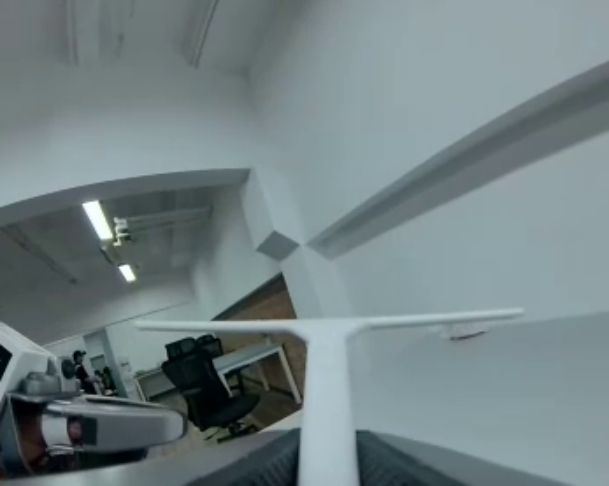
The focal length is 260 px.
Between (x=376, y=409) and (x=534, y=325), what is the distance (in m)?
0.690

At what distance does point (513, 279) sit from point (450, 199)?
0.435 m

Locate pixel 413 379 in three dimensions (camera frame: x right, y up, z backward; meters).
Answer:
(0.347, -0.429, -0.723)

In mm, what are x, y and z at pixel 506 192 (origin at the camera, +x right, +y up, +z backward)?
(756, 229, -865)

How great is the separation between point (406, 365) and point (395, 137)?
95.4cm

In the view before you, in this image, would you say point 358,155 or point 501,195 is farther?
point 358,155

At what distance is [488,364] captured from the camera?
61.3 centimetres

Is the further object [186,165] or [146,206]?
[146,206]

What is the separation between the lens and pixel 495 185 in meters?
0.898

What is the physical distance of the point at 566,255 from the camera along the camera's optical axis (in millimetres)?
683

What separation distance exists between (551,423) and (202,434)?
3301mm

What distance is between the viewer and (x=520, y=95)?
2.184 feet

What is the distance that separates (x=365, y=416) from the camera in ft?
1.942

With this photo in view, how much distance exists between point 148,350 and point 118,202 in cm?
311.5

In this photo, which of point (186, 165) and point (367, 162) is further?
point (186, 165)

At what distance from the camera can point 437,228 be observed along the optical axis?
1.140m

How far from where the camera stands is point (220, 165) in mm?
1860

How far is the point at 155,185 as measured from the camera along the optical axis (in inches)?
68.39

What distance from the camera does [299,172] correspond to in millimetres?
1785

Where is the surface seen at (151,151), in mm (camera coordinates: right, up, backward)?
(-1002, 629, -1674)

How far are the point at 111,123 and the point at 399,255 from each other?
6.676ft

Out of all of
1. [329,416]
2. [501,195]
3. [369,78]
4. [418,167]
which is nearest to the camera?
[329,416]

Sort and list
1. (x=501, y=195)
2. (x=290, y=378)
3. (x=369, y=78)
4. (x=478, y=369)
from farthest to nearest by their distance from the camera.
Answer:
(x=290, y=378), (x=369, y=78), (x=501, y=195), (x=478, y=369)
